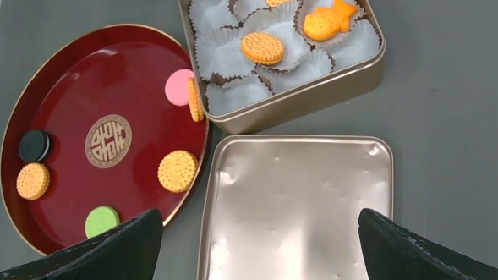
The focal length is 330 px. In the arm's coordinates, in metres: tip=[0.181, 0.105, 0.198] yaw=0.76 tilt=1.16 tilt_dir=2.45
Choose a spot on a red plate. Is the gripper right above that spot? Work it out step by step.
Red plate: at (95, 96)
Going straight down, the gripper lands at: (316, 243)
Gap right in the picture ≈ -0.287 m
Gap up in the picture ≈ 0.196 m
Picture right, in the arm's axes = (cos(yaw), sin(yaw)) = (cos(0.76), sin(0.76)) = (0.725, 0.689)
Picture up, in the arm's axes = (-sin(yaw), cos(yaw)) = (-0.689, 0.725)
Move = gap right * picture right + gap up * picture up = -0.287 * (0.725, 0.689) + 0.196 * (-0.689, 0.725) = (-0.343, -0.056) m
New position = tip + move = (0.181, 0.105) + (-0.343, -0.056) = (-0.162, 0.049) m
Distance to move = sqrt((-0.343)^2 + (-0.056)^2) = 0.348 m
Lined up (within 0.02 m)? 0.348 >= 0.02, so no
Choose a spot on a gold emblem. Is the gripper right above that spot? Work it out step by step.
Gold emblem: at (109, 137)
Going straight down, the gripper lands at: (316, 243)
Gap right in the picture ≈ -0.257 m
Gap up in the picture ≈ 0.136 m
Picture right, in the arm's axes = (cos(yaw), sin(yaw)) = (cos(0.76), sin(0.76)) = (0.725, 0.689)
Picture up, in the arm's axes = (-sin(yaw), cos(yaw)) = (-0.689, 0.725)
Move = gap right * picture right + gap up * picture up = -0.257 * (0.725, 0.689) + 0.136 * (-0.689, 0.725) = (-0.280, -0.078) m
New position = tip + move = (0.181, 0.105) + (-0.280, -0.078) = (-0.099, 0.027) m
Distance to move = sqrt((-0.280)^2 + (-0.078)^2) = 0.291 m
Lined up (within 0.02 m)? 0.291 >= 0.02, so no
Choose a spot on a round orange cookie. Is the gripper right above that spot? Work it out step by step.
Round orange cookie: at (34, 177)
Going straight down, the gripper lands at: (316, 243)
Gap right in the picture ≈ -0.359 m
Gap up in the picture ≈ 0.088 m
Picture right, in the arm's axes = (cos(yaw), sin(yaw)) = (cos(0.76), sin(0.76)) = (0.725, 0.689)
Picture up, in the arm's axes = (-sin(yaw), cos(yaw)) = (-0.689, 0.725)
Move = gap right * picture right + gap up * picture up = -0.359 * (0.725, 0.689) + 0.088 * (-0.689, 0.725) = (-0.321, -0.184) m
New position = tip + move = (0.181, 0.105) + (-0.321, -0.184) = (-0.140, -0.079) m
Distance to move = sqrt((-0.321)^2 + (-0.184)^2) = 0.370 m
Lined up (within 0.02 m)? 0.370 >= 0.02, so no
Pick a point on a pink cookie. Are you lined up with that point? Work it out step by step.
Pink cookie: at (177, 93)
Going straight down, the gripper lands at: (316, 243)
Gap right in the picture ≈ -0.159 m
Gap up in the picture ≈ 0.179 m
Picture right, in the arm's axes = (cos(yaw), sin(yaw)) = (cos(0.76), sin(0.76)) = (0.725, 0.689)
Picture up, in the arm's axes = (-sin(yaw), cos(yaw)) = (-0.689, 0.725)
Move = gap right * picture right + gap up * picture up = -0.159 * (0.725, 0.689) + 0.179 * (-0.689, 0.725) = (-0.239, 0.020) m
New position = tip + move = (0.181, 0.105) + (-0.239, 0.020) = (-0.058, 0.125) m
Distance to move = sqrt((-0.239)^2 + 0.020^2) = 0.240 m
Lined up (within 0.02 m)? 0.240 >= 0.02, so no
